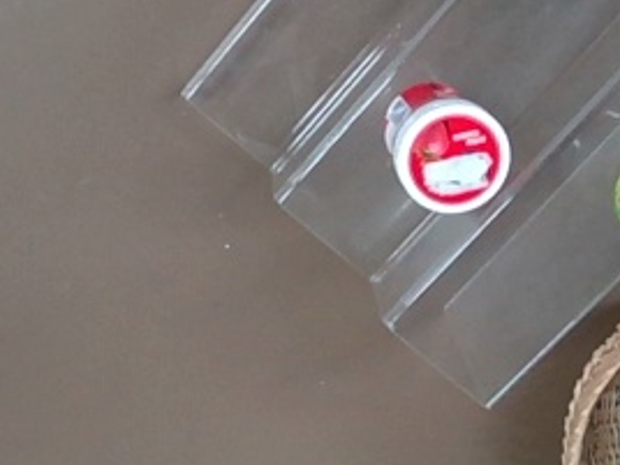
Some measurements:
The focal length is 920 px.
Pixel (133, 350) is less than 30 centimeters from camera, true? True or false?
False.

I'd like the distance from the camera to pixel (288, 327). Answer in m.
About 0.632 meters.

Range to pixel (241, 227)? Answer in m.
About 0.608 meters.

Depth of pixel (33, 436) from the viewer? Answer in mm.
About 650 millimeters.

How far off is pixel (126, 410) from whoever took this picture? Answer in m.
About 0.646 meters.

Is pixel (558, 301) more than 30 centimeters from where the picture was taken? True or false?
True.

